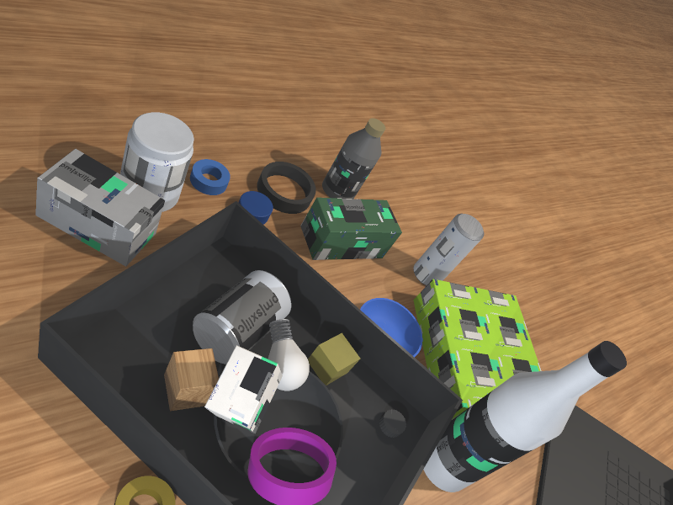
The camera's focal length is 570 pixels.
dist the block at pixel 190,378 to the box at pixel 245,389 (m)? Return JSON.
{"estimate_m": 0.079}

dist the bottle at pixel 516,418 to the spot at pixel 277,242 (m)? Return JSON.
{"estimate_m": 0.371}

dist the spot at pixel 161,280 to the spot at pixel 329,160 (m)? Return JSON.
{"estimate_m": 0.426}

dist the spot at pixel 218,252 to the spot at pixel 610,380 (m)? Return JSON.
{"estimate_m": 0.705}

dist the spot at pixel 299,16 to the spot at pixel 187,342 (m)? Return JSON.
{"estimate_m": 0.920}

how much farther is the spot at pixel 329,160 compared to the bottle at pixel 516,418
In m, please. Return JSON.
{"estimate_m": 0.446}

